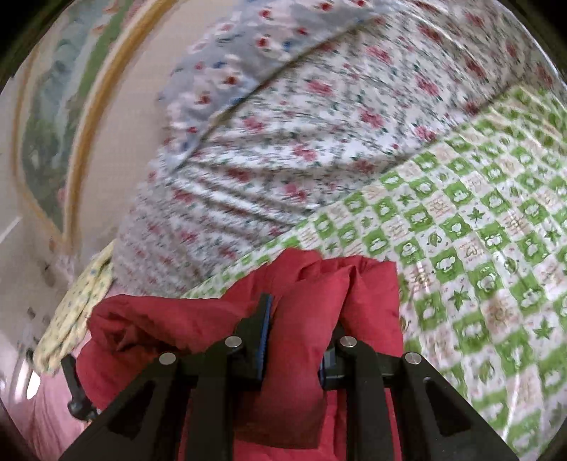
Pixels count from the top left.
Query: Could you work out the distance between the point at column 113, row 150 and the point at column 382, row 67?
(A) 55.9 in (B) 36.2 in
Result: B
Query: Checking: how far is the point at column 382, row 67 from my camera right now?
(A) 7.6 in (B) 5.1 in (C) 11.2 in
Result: C
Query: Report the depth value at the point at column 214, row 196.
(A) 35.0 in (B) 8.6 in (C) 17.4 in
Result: C
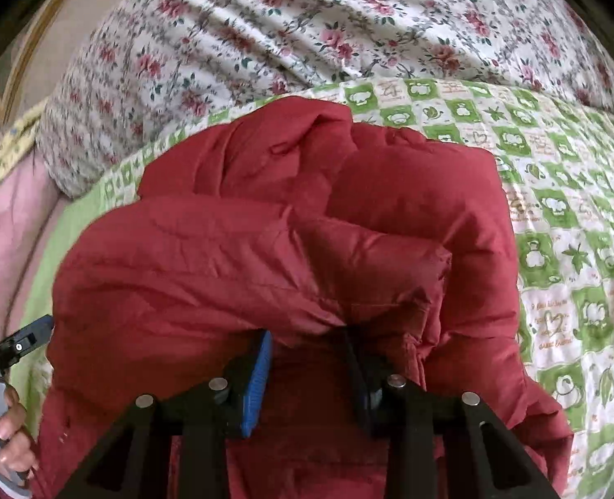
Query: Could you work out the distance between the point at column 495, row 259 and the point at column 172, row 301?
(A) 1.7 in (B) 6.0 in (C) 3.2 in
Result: B
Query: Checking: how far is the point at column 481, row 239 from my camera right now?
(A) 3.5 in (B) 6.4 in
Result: A
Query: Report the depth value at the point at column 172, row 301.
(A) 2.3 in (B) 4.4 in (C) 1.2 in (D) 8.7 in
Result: B
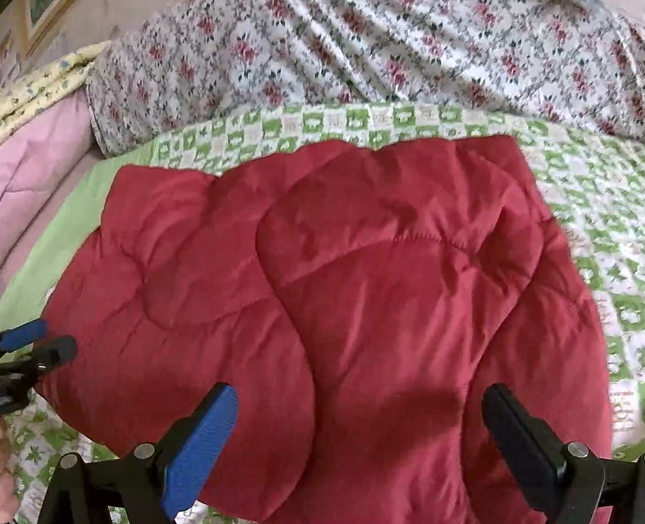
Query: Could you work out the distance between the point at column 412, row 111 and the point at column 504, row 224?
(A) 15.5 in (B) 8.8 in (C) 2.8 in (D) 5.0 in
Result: A
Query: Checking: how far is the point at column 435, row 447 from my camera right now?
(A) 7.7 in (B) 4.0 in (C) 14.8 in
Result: B
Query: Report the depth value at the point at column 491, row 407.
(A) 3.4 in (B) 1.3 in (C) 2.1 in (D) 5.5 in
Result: A
